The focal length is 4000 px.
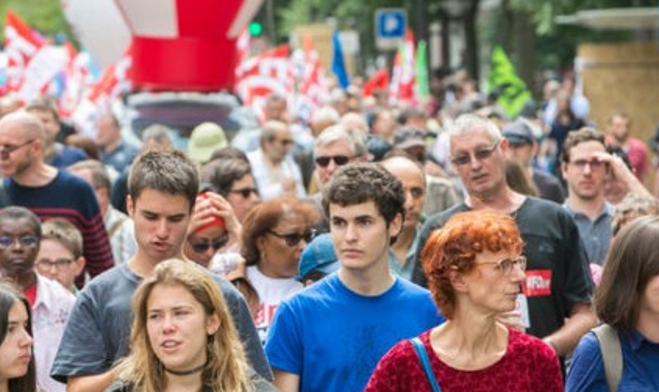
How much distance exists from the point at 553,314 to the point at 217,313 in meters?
4.13

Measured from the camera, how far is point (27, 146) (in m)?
18.7

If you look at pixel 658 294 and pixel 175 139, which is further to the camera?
pixel 175 139

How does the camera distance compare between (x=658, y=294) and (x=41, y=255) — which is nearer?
(x=658, y=294)

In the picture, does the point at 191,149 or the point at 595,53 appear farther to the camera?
the point at 595,53

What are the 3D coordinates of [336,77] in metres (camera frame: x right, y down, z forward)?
(0.11, -1.92, 64.67)

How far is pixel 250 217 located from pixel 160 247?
2.68m

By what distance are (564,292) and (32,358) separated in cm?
443

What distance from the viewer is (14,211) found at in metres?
15.7

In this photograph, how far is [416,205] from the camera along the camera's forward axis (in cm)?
1749

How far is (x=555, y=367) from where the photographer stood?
10598 millimetres

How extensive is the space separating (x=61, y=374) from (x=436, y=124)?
3671 cm

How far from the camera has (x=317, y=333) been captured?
1196 centimetres

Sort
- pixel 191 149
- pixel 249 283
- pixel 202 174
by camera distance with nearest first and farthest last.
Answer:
1. pixel 249 283
2. pixel 202 174
3. pixel 191 149

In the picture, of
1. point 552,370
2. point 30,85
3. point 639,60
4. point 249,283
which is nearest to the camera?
point 552,370

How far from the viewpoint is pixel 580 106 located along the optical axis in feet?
161

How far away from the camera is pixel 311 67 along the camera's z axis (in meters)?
57.0

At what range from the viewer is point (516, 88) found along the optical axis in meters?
45.7

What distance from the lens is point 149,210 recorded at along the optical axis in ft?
40.6

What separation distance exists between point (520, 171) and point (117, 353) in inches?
230

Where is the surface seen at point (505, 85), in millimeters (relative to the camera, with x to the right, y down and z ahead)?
(2040, -1288, 46549)

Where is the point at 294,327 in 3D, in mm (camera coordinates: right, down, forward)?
(-105, 394, 11997)

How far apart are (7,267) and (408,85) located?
38.2 m
